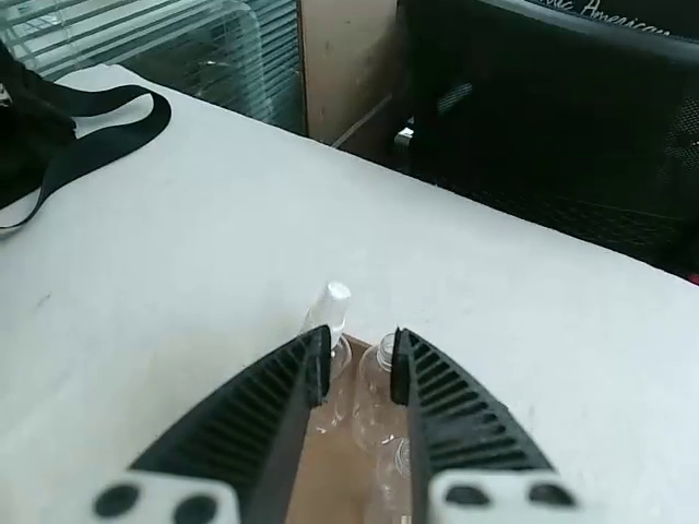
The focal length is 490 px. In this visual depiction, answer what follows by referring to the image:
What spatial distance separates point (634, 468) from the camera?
358mm

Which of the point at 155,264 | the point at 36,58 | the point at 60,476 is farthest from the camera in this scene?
the point at 36,58

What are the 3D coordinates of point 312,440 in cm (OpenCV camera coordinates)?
(-3.5, 13.4, 37.2)

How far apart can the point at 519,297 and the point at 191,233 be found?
33.0 cm

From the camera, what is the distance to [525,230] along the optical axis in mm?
523

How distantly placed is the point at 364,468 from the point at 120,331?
239 millimetres

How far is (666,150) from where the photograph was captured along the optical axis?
53.8cm

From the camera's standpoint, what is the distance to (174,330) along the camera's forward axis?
1.410 ft

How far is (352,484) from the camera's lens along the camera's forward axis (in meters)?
0.35

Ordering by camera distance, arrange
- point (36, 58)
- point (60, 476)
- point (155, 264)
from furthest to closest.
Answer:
point (36, 58)
point (155, 264)
point (60, 476)

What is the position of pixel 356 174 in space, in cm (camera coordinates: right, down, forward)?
(-0.4, -10.4, 57.8)

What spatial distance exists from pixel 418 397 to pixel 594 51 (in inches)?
19.38

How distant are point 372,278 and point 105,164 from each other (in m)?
0.35

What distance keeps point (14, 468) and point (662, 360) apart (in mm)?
511

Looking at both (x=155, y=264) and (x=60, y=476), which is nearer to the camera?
(x=60, y=476)

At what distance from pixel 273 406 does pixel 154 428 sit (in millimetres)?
321

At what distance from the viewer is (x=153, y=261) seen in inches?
18.81

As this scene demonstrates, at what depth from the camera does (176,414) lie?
38.2 centimetres

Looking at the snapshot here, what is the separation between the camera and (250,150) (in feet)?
1.97

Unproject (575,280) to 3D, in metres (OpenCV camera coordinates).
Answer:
(0.209, 0.017, 0.479)

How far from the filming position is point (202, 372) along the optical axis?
1.327 ft

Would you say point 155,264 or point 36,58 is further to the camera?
point 36,58
